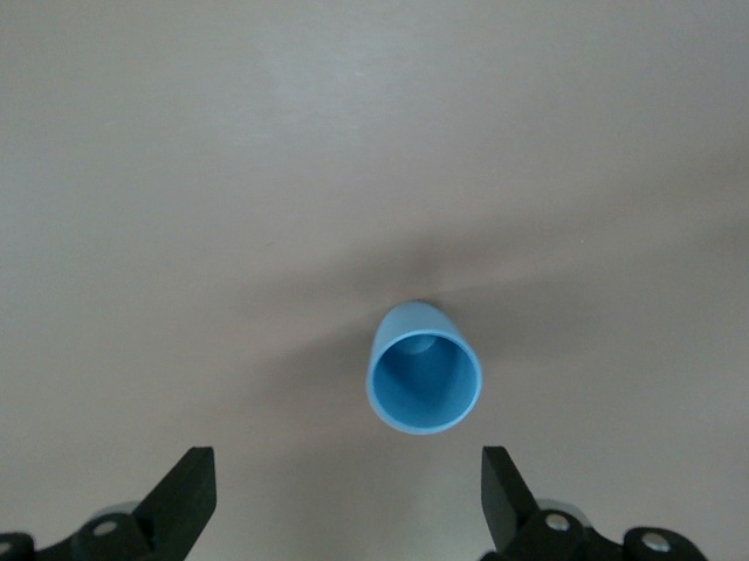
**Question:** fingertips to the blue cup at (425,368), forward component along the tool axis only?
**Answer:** That'd be 23.0 cm.

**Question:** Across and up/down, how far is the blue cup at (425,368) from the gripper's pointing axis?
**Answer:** Shift 5.1 cm to the right and 3.1 cm down.

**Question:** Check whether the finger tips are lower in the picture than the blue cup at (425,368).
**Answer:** Yes.

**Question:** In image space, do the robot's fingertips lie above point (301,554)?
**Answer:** Yes.

